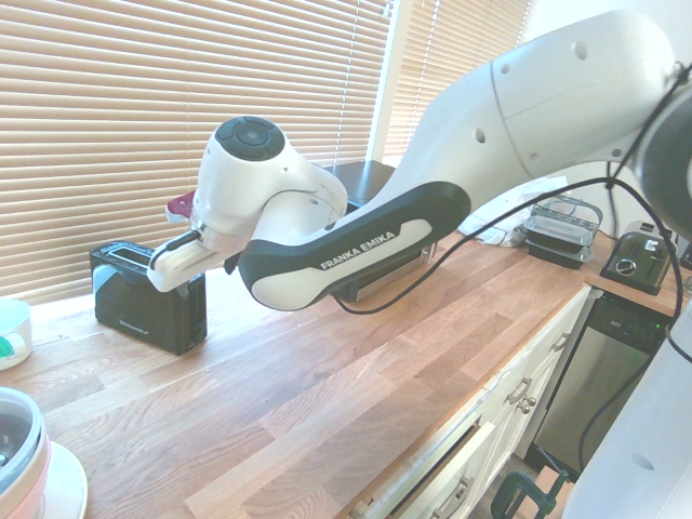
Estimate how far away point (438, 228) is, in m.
0.377
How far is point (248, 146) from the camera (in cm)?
44.0
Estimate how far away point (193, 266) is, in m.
0.584
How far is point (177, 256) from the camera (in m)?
0.541
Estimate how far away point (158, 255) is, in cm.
52.3
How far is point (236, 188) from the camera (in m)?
0.457
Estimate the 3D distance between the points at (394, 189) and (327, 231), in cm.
7.9
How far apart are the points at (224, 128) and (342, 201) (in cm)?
15.4
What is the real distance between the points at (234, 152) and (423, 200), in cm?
20.0
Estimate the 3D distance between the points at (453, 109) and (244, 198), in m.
0.236
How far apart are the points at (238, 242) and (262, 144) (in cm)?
15.2
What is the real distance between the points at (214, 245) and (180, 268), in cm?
5.6
